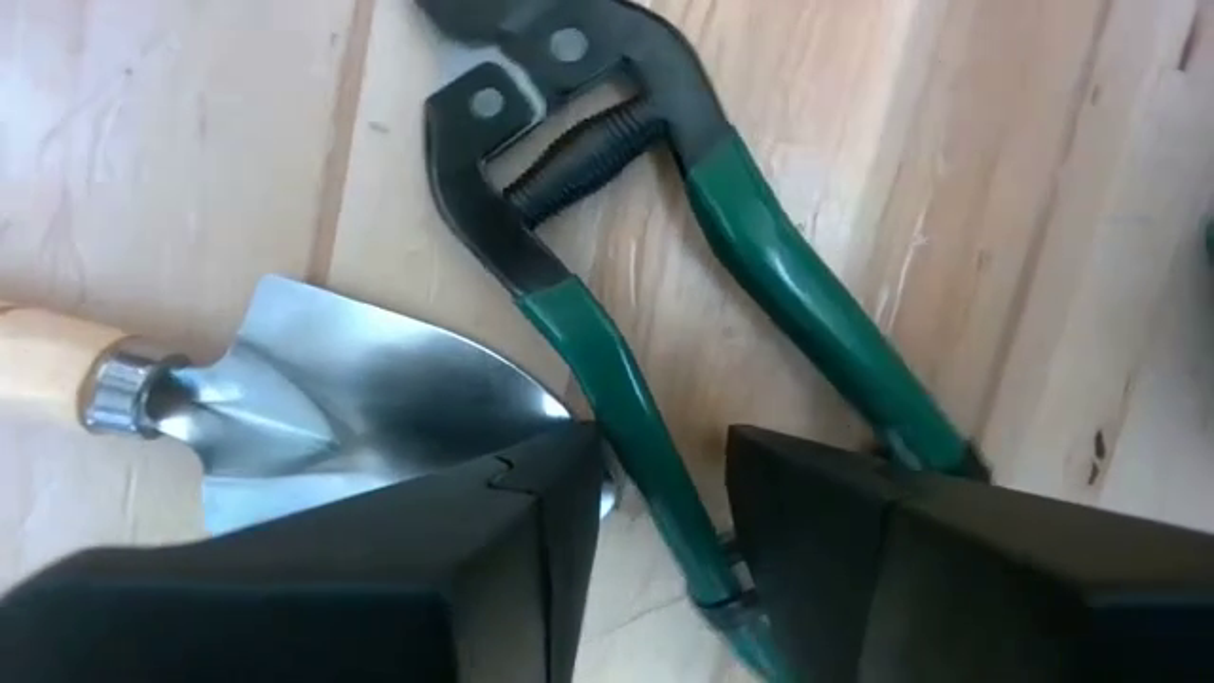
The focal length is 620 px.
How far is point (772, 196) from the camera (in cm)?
9.6
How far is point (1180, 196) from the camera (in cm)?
10.6
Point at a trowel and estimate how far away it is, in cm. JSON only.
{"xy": [351, 399], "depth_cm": 10.1}
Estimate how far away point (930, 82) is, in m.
0.101
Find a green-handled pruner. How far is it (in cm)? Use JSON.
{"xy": [551, 46], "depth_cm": 9.4}
